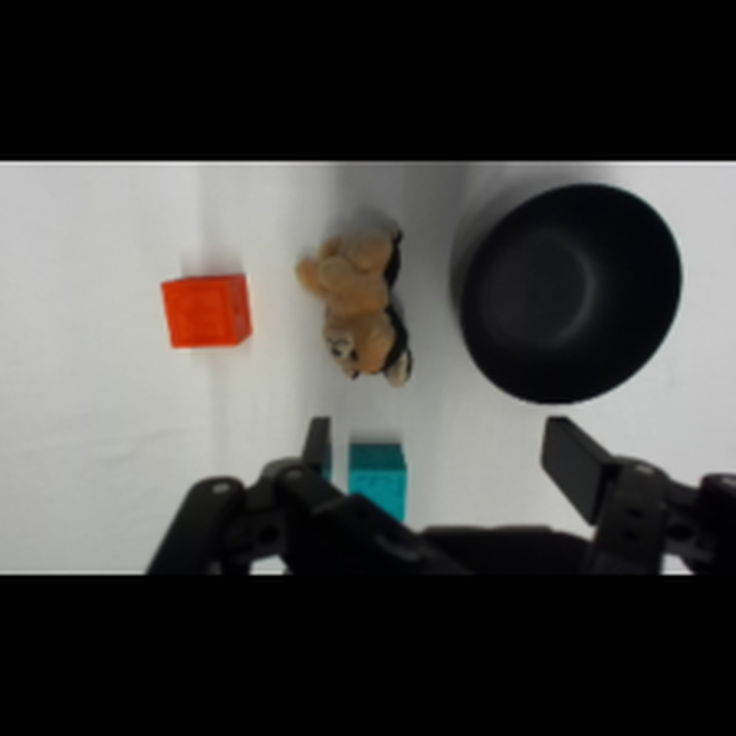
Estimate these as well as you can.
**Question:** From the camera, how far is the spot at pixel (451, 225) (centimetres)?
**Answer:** 35.7

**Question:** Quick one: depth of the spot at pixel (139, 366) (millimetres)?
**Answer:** 389

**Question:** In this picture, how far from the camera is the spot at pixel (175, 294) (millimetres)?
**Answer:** 320

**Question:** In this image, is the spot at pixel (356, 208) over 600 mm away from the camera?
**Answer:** no

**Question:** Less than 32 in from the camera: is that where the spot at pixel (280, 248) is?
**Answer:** yes

